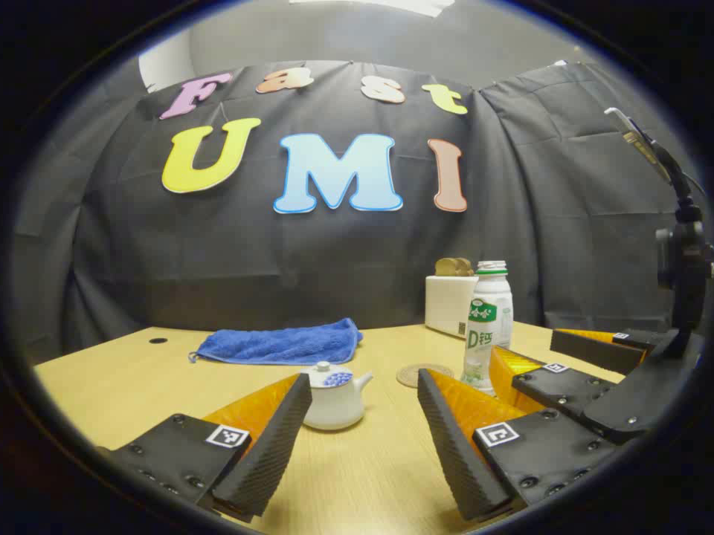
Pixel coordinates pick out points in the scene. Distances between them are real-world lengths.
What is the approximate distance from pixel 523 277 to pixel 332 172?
29.96 inches

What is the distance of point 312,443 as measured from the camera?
0.181 meters

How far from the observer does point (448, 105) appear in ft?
2.699

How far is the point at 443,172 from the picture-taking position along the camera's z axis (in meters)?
0.764

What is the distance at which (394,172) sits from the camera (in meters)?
0.720

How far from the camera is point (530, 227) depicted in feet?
2.270

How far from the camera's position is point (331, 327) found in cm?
57.5

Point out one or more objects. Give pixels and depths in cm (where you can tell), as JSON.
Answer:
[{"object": "table", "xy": [360, 475]}, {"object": "coaster", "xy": [409, 376], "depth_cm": 34.4}]

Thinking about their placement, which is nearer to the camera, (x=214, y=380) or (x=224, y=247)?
(x=214, y=380)

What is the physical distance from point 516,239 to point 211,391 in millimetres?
975

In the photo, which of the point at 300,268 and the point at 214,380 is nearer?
the point at 214,380

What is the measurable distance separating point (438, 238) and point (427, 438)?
66.7 centimetres

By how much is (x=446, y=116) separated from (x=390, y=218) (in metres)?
0.687

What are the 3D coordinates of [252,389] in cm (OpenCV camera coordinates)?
(-16.2, 21.0, 29.5)

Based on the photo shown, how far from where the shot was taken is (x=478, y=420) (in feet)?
0.226

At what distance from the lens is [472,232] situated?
778 mm

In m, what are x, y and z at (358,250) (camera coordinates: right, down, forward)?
(0.003, -0.056, 0.679)
